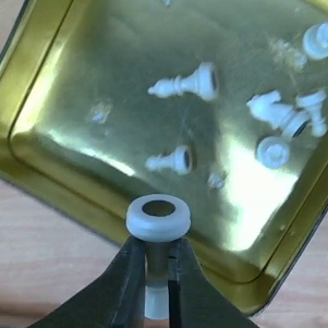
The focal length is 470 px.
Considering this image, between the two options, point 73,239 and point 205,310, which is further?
point 73,239

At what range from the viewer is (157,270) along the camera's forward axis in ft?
0.39

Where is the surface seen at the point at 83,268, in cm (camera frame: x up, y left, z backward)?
(-6.4, 4.9, -28.6)

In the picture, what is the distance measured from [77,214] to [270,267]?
11.0 cm

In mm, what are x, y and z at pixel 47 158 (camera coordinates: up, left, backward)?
(3, 69, -280)

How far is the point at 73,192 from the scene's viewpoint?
27.9 cm

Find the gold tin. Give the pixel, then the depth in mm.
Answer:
[48, 163], 280 mm

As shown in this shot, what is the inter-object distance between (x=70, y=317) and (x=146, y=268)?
0.04 metres

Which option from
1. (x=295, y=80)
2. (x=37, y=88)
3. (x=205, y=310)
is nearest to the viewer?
(x=205, y=310)

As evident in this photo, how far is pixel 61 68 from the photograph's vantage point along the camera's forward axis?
0.900 ft

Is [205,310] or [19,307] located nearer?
[205,310]

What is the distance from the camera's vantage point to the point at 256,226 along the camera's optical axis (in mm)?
265

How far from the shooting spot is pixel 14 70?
9.87 inches

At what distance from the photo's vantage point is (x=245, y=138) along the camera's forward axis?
10.27 inches

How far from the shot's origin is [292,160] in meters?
0.26

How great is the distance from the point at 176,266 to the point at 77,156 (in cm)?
17.5

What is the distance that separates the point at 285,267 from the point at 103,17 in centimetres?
16.7

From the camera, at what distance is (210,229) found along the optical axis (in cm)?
27.0
